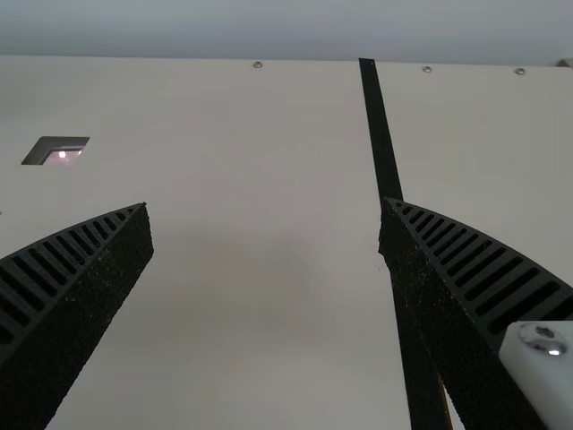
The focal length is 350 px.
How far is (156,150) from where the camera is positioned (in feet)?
1.361

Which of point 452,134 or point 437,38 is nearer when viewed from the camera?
point 452,134

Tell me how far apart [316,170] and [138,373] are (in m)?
0.254

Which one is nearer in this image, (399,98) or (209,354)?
(209,354)

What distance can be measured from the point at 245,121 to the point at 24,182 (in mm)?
260

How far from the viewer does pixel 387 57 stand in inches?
23.04

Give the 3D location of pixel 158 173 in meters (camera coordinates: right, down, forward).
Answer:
(-0.144, -0.046, 0.391)

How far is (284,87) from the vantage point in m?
0.491

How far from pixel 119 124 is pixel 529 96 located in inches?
21.36

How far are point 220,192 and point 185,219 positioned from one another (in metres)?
0.048

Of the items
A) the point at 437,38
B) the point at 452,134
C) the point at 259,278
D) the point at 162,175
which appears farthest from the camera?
the point at 437,38

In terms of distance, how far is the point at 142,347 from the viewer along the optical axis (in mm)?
269

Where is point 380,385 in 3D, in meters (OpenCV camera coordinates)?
(0.066, 0.122, 0.249)

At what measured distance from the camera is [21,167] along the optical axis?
402mm

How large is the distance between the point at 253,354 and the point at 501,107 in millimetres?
430

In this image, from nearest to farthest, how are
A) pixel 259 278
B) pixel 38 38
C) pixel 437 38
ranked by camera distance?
pixel 259 278 < pixel 437 38 < pixel 38 38

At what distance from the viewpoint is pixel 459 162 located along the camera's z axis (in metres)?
0.390

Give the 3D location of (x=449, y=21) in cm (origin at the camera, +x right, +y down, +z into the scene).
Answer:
(25.3, -29.9, 54.0)

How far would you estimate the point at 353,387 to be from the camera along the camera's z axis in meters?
0.249

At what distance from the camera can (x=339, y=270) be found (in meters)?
0.309

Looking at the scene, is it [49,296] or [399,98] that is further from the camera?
[399,98]

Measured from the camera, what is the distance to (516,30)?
54.1 cm

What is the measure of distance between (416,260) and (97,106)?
507 millimetres
